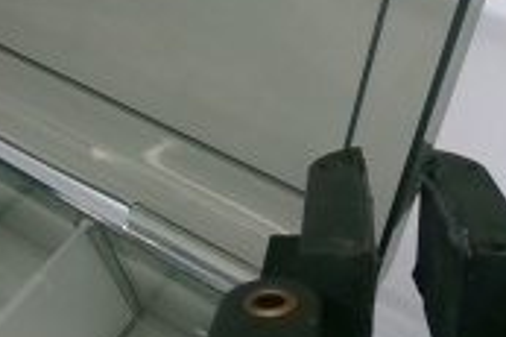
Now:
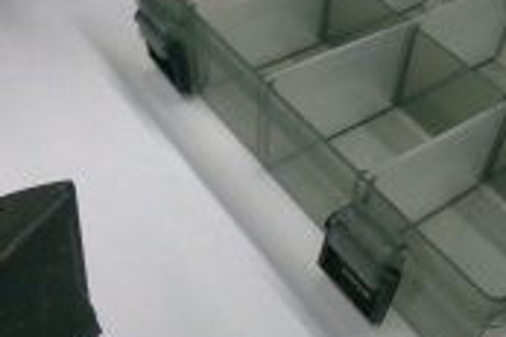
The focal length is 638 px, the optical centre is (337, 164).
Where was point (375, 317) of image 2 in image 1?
out of view
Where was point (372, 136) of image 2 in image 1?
out of view
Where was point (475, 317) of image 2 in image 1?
out of view
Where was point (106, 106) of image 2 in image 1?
out of view
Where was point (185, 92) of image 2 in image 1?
out of view
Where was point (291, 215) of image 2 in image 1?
out of view
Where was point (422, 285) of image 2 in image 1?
out of view
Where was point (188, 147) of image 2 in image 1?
out of view
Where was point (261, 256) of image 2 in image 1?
out of view
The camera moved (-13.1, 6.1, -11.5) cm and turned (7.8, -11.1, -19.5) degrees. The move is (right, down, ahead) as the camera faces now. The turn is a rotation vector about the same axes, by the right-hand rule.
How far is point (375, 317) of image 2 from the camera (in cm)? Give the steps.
In image 1: out of view, so can't triangulate
Depth by eye ≈ 18.3 cm
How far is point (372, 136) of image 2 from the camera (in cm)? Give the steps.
In image 1: out of view, so can't triangulate
Depth by eye ≈ 24.5 cm
